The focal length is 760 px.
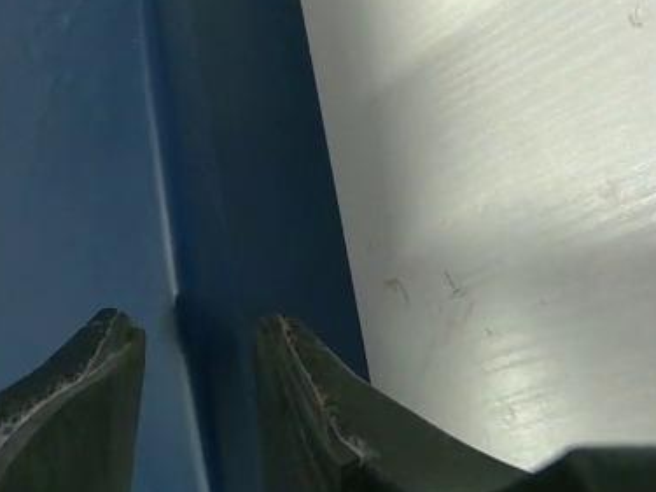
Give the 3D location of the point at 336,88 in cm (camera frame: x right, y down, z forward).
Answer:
(0.2, -4.2, 20.6)

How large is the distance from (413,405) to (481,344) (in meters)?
0.025

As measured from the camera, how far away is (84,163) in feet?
0.547

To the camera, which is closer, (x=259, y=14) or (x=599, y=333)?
(x=599, y=333)

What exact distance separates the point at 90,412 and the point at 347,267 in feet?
0.379

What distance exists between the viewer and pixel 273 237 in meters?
0.178

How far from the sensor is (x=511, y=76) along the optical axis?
0.178m

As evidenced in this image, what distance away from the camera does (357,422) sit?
3.54 inches

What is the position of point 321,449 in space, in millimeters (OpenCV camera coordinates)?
(-1, 21, 82)

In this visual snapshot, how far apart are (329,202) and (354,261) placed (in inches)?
0.68

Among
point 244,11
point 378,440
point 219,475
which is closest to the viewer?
point 378,440

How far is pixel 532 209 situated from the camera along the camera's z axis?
0.580 ft

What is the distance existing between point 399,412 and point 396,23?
0.125 metres

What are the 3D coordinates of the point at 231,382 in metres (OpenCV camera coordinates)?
(-0.020, 0.028, 0.158)

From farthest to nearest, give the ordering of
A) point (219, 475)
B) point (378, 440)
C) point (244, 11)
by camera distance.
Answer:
point (244, 11) → point (219, 475) → point (378, 440)

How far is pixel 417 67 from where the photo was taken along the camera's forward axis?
0.192m

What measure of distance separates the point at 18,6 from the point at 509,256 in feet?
0.429

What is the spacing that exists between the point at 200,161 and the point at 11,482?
10.3cm

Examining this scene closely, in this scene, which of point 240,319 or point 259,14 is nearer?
point 240,319

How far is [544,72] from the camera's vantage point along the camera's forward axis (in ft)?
0.571

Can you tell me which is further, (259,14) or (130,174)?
(259,14)

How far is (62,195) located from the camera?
0.172m

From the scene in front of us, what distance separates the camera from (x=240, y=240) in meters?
0.167
